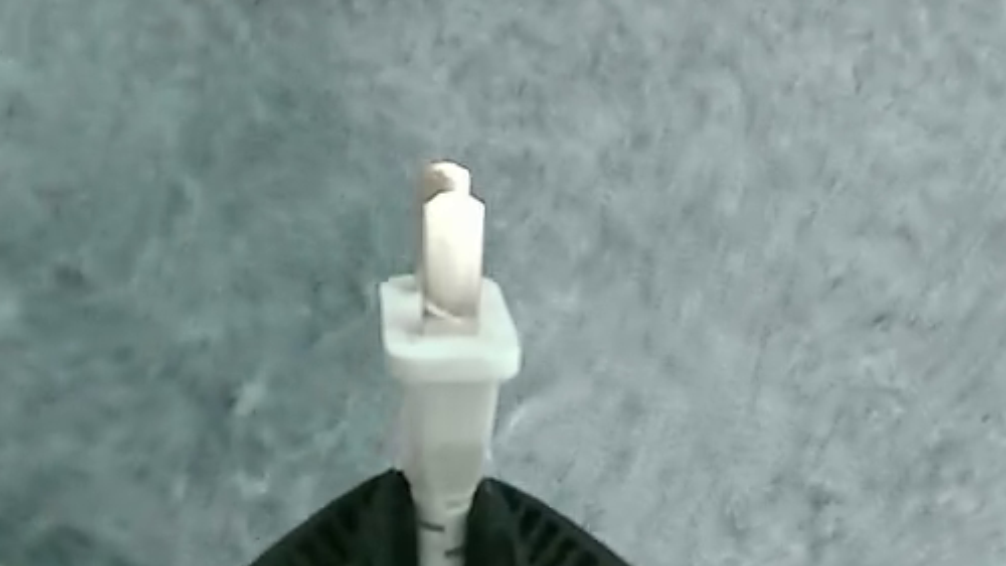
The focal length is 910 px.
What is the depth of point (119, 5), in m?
0.21
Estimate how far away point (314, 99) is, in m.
0.21
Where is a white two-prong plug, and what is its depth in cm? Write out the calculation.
Pixel: (449, 327)
Edge pixels: (402, 385), (518, 370)
Span in the image = √((518 − 402)² + (385 − 370)²) = 117 px
Real span ≈ 1.4 cm
Depth = focal length × real span ÷ span in the image = 910 × 1.4 ÷ 117 = 10.9 cm
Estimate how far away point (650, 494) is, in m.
0.20
